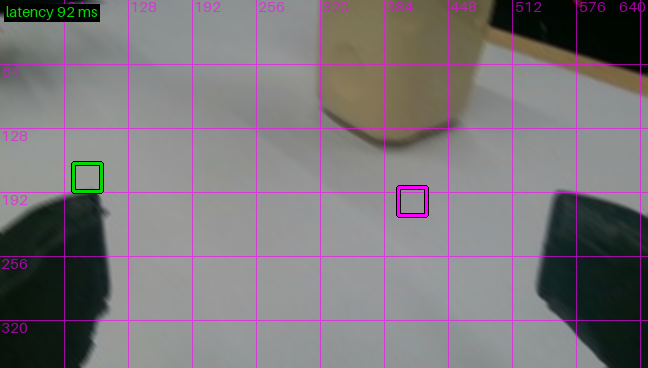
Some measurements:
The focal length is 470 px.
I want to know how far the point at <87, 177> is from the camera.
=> 257 mm
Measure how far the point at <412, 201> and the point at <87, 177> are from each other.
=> 182 mm
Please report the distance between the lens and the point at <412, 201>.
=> 253 mm
